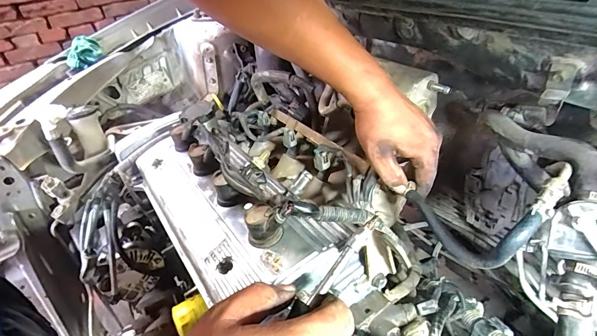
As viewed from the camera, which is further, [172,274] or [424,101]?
[172,274]

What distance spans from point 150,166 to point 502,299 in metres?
0.680

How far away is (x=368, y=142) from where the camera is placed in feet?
1.336

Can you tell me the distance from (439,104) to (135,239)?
0.564 meters

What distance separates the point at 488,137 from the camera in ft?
1.742

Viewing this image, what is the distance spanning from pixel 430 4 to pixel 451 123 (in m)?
0.284

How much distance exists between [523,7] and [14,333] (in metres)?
0.594

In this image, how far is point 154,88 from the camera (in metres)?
0.872

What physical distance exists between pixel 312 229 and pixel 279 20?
222mm

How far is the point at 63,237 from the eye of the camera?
2.111 ft

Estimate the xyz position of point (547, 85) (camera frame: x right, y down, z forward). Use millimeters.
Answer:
(235, -78, 339)

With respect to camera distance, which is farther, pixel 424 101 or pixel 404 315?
pixel 424 101

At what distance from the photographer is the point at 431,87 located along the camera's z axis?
50.4cm

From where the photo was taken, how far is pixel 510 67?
0.364m

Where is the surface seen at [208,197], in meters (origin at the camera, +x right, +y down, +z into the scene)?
(-0.119, 0.039, 0.473)

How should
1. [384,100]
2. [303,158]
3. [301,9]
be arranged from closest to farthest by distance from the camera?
[301,9] → [384,100] → [303,158]

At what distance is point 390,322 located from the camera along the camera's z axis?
401 mm

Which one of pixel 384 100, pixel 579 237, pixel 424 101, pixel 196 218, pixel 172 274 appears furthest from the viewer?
pixel 172 274

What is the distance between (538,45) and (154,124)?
569 millimetres

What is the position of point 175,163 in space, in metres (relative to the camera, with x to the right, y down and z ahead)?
(-0.189, -0.007, 0.554)

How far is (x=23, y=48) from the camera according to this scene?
1.690 m

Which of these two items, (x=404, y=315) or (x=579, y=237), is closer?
(x=579, y=237)

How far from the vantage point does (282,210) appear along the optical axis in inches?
14.04
